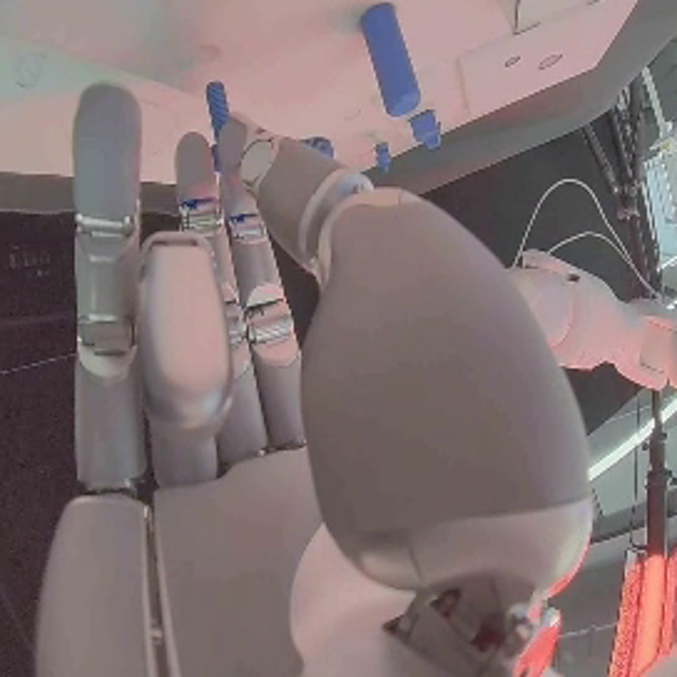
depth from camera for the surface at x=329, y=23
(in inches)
~5.0 in
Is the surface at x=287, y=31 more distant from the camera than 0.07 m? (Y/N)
Y
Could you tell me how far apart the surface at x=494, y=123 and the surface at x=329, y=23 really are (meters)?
~0.325 m
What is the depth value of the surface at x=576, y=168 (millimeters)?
~625 mm
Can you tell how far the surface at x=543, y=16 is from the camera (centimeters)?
~12.2 cm
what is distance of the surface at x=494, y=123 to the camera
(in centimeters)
~36.0 cm
